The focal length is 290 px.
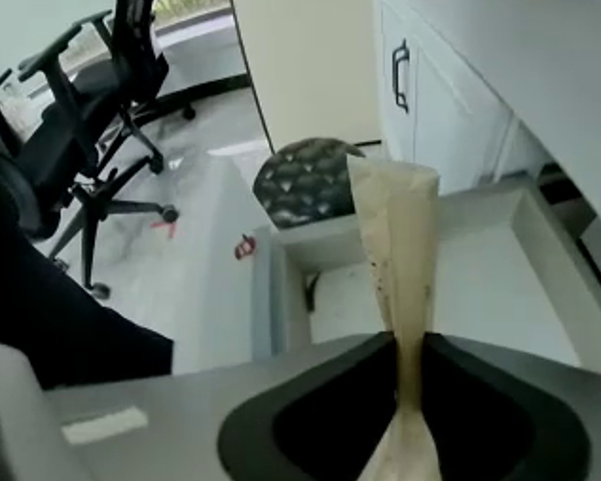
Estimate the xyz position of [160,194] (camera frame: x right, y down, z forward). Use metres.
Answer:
(-0.689, -0.205, 1.447)

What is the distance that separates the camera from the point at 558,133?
0.106 meters

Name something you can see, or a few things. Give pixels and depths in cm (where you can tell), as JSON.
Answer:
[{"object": "drawer", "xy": [480, 283], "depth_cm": 22.2}, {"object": "flat beige tube", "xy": [397, 226]}]

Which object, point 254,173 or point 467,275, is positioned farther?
point 254,173

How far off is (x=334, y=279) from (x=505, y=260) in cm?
16.6

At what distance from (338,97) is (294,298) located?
3.312ft

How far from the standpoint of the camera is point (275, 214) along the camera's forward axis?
79.2 centimetres

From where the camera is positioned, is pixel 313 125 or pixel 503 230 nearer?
pixel 503 230

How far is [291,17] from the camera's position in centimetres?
85.3

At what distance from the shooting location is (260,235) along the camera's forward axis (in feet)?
0.757

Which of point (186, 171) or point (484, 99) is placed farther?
point (186, 171)

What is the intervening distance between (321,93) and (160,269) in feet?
3.073

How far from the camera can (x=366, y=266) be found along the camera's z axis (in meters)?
0.275

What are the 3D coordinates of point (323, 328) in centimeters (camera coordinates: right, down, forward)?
(1.7, 7.8, 26.0)

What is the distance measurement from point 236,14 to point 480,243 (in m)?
1.094

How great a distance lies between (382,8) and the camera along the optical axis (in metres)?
0.499

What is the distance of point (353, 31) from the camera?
84.3 centimetres

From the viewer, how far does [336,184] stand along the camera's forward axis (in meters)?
0.777
